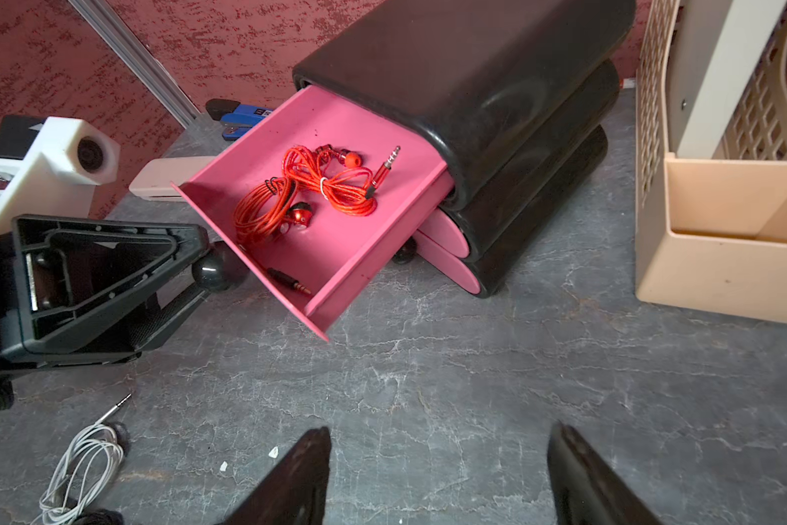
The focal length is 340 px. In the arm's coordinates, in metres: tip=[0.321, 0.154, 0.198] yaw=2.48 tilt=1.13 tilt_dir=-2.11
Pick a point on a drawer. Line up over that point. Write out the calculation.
Drawer: pixel (332, 255)
Going straight down, the gripper lands at: (500, 497)
Gap right in the image ≈ -0.082 m
Gap up in the image ≈ 0.115 m
Image right, in the arm's axes = (cos(yaw), sin(yaw)) = (cos(2.48), sin(2.48)) = (-0.789, 0.614)
Image up, in the arm's axes = (-sin(yaw), cos(yaw)) = (-0.614, -0.789)
Move = gap right · image right + gap up · image up = -0.082 · (-0.789, 0.614) + 0.115 · (-0.614, -0.789) = (-0.006, -0.141) m
Goal = tip + move = (0.321, 0.154) + (-0.006, -0.141) = (0.315, 0.013) m
Distance to move = √((-0.006)² + (-0.141)²) = 0.141 m
Lined up before moving (within 0.02 m)? 0.141 ≥ 0.02, so no
